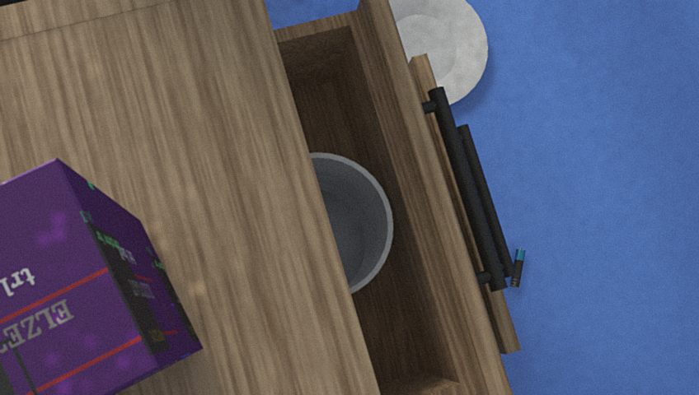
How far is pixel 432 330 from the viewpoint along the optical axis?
1.494ft

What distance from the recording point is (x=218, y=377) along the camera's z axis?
366 millimetres

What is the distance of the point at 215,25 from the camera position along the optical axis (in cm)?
39.2

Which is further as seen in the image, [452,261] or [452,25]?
[452,25]

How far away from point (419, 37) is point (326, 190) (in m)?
0.435

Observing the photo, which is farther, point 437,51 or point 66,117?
point 437,51

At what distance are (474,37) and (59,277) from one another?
759 mm

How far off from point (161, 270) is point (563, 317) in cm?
63.4

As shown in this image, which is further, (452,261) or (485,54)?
(485,54)

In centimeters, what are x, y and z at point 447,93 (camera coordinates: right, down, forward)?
(11.4, -12.2, 89.7)

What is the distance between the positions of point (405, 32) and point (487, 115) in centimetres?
13.9

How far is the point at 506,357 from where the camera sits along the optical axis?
0.869 meters

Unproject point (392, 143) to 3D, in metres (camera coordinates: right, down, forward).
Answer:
(0.025, -0.031, 0.439)

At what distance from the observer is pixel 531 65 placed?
3.042ft

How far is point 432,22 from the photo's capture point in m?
0.918

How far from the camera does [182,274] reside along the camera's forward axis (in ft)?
1.218

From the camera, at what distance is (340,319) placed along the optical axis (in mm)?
376

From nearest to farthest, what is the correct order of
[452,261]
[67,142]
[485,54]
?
1. [67,142]
2. [452,261]
3. [485,54]

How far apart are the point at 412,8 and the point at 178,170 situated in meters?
0.598

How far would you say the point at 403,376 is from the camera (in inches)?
20.69

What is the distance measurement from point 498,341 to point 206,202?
28.4 centimetres

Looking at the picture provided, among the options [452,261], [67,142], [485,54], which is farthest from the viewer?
[485,54]

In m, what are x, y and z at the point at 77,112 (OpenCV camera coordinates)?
(-0.134, -0.042, 0.378)
